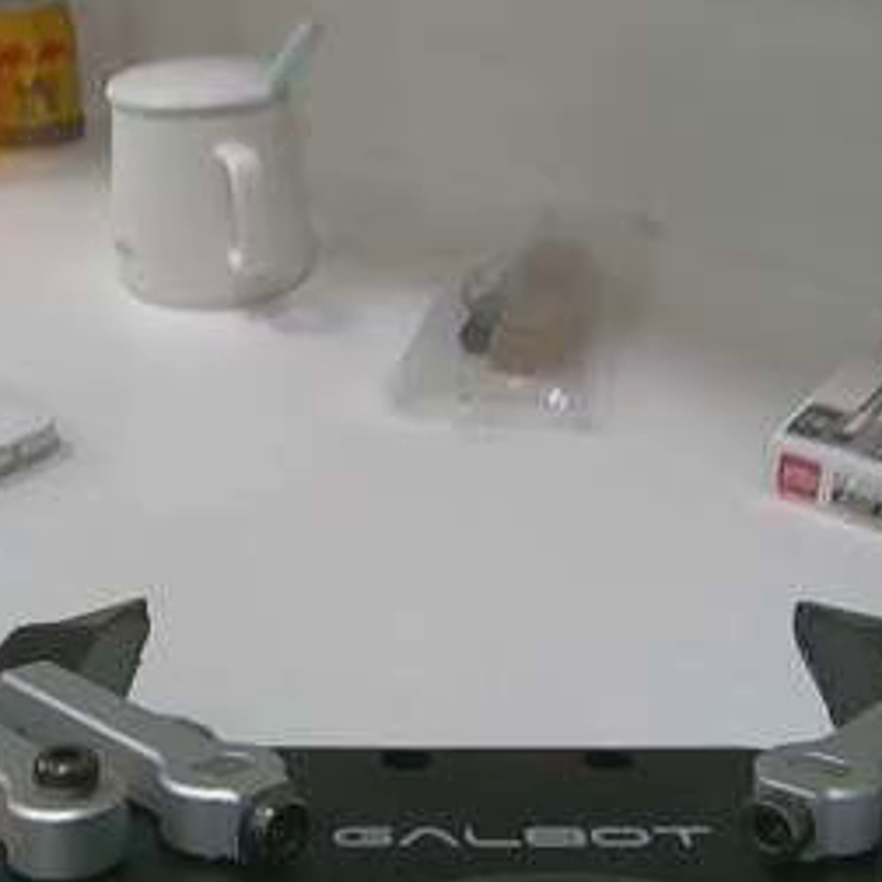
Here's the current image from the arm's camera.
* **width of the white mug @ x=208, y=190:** 7.9 centimeters
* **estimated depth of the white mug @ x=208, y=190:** 56.3 centimeters
